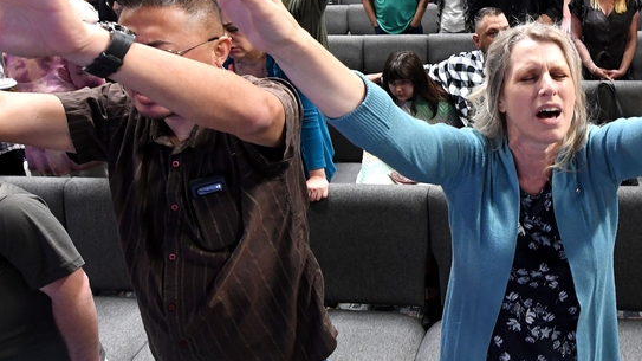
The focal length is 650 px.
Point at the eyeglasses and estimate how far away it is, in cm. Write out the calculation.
Location: (190, 47)
Edge pixels: (157, 49), (219, 38)
Apparent span = sqrt((219 - 157)^2 + (49 - 38)^2) = 63 px
Physical span ≈ 11.7 cm
Distance from the camera = focal length * physical span / apparent span = 650 * 11.7 / 63 = 120.7 cm
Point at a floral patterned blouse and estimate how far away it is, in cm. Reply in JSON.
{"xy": [535, 318], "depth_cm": 133.1}
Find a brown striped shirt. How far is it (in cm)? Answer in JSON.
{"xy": [211, 245], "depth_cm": 124.2}
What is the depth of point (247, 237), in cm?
123.6
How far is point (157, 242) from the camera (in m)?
1.27
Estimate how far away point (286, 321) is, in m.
1.35
